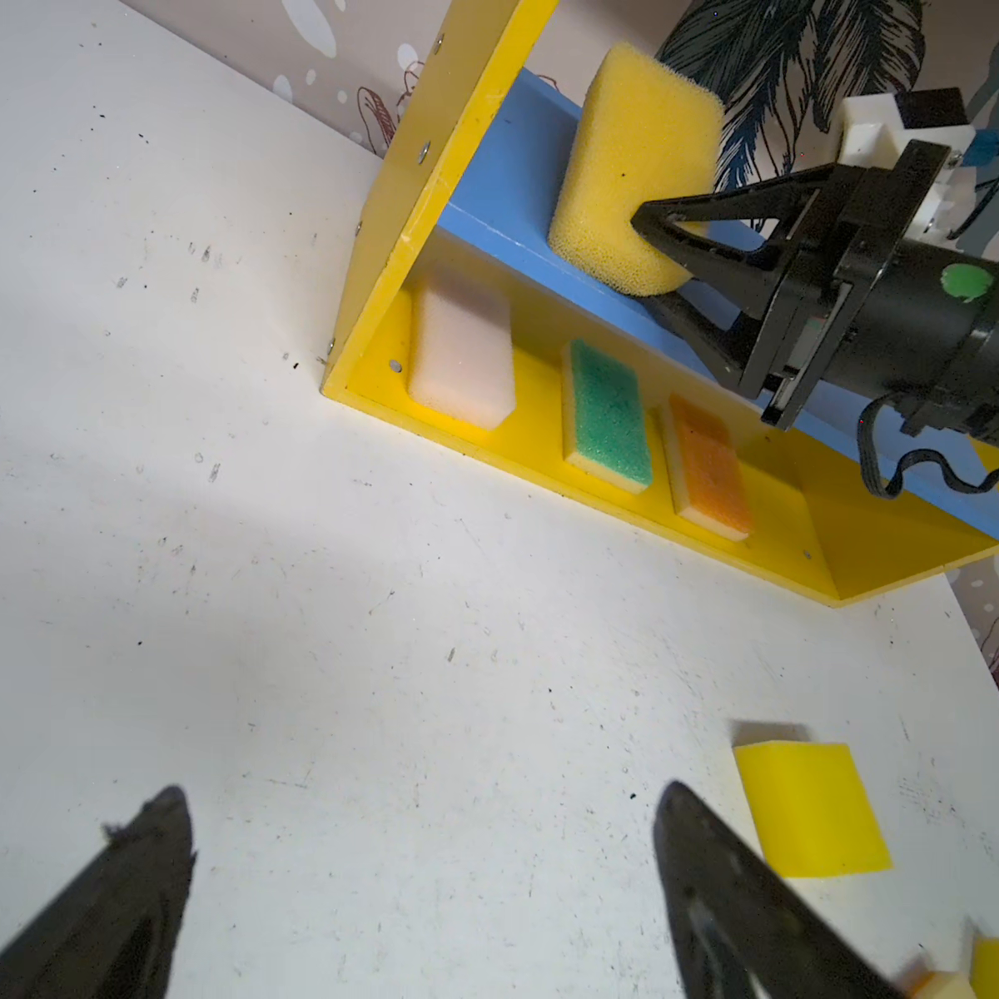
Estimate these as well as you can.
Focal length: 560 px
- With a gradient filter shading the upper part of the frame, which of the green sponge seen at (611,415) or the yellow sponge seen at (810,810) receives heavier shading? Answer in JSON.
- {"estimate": "the green sponge"}
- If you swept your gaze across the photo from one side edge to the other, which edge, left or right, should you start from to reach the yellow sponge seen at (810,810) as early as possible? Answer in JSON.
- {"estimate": "right"}
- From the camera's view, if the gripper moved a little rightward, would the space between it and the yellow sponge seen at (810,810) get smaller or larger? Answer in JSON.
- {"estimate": "smaller"}
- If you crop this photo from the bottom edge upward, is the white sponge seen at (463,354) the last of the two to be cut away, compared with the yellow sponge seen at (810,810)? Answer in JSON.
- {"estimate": "yes"}
